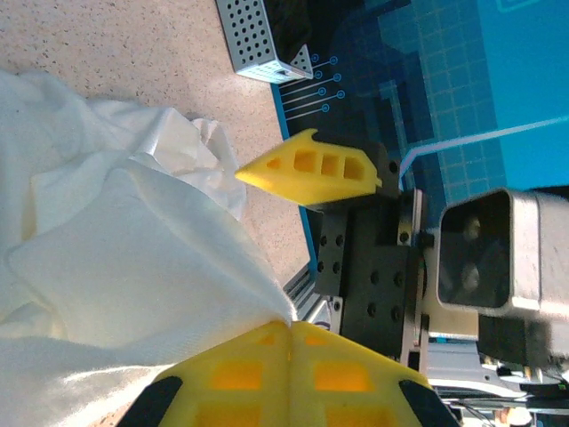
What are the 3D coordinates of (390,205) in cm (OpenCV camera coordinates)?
(5.7, -0.4, 18.6)

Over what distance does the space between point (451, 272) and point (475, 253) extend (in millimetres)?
14

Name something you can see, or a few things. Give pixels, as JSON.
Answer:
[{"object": "cloth", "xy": [134, 259]}]

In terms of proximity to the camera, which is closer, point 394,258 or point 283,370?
point 283,370

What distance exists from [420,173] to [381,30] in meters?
0.297

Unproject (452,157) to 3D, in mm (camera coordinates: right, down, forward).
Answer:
(332, -111, 682)

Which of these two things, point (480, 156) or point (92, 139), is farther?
point (480, 156)

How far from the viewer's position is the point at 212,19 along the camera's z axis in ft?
1.830

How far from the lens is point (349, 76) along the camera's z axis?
0.729 metres

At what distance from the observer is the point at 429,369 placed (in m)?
0.440

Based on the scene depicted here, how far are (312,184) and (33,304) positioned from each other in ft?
0.664

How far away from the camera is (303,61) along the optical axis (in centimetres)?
72.5

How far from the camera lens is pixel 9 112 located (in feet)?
0.773

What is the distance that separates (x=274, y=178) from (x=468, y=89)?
644mm

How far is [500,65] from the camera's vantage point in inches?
24.57

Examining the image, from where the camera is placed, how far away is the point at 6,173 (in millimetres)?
231

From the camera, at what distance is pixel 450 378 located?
1.408 feet
